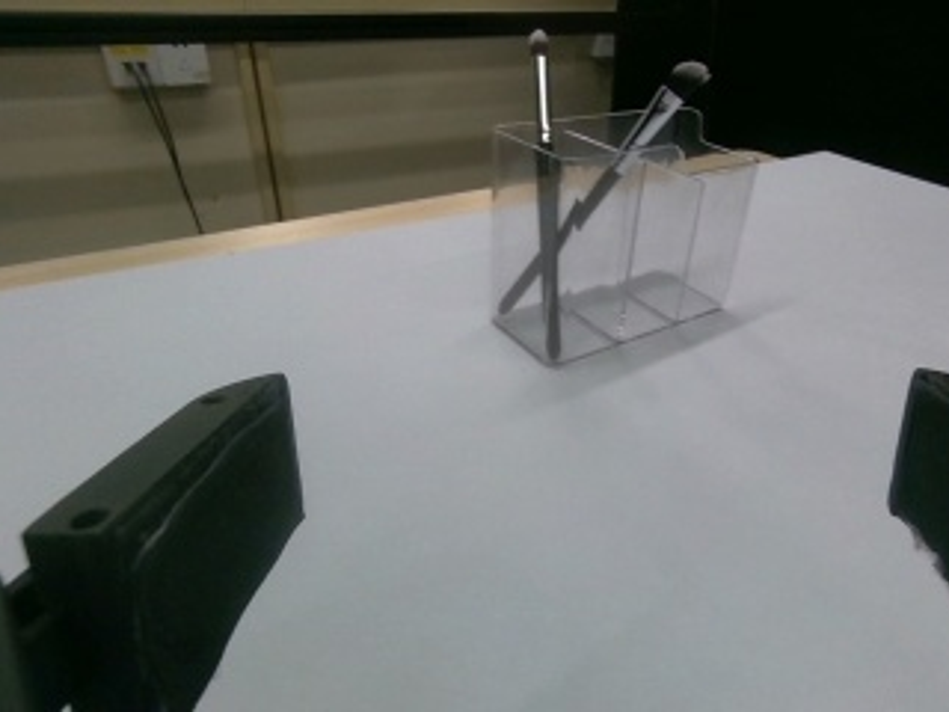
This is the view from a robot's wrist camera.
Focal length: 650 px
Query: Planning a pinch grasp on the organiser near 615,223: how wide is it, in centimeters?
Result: 13.1 centimeters
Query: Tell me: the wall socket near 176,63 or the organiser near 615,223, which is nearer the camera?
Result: The organiser
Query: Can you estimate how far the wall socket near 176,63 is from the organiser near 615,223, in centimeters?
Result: 125.4 centimeters
